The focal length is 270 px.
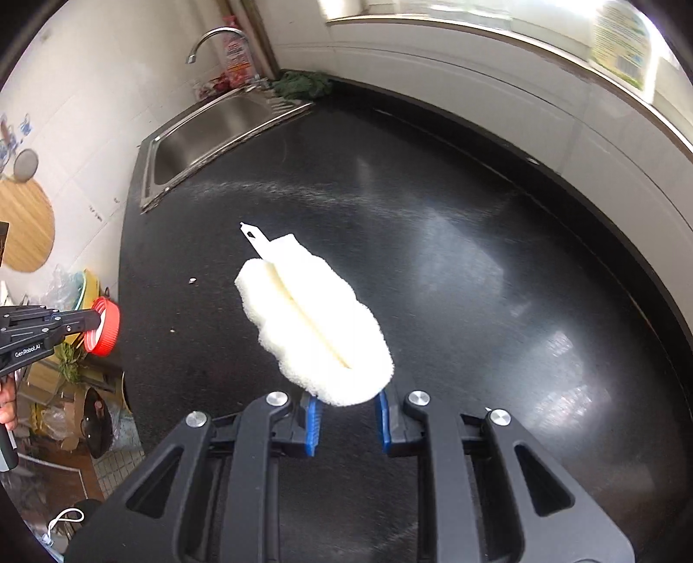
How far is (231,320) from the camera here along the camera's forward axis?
8.85 inches

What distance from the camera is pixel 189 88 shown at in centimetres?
66.4

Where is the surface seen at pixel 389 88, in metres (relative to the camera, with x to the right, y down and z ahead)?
(0.064, -0.308, 0.334)

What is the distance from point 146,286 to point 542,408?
43.3 cm

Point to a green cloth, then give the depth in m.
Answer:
(302, 85), 0.420 m

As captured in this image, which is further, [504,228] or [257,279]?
[504,228]

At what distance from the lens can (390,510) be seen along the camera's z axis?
13.1 cm

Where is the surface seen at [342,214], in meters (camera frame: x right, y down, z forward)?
(-0.006, -0.070, 0.262)

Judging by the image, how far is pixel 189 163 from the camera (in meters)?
0.703

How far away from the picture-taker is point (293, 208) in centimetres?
27.9

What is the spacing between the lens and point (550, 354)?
0.525 ft

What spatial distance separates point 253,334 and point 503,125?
1.115 feet

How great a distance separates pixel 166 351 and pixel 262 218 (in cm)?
18.0

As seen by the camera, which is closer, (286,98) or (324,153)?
(324,153)

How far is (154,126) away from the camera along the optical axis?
27.08 inches

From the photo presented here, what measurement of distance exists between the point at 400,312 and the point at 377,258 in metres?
0.055

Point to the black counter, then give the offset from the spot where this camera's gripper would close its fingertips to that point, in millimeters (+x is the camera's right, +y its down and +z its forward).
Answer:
[476, 259], offset (111, -58, 83)

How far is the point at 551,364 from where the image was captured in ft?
0.513

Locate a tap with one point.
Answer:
[208,34]
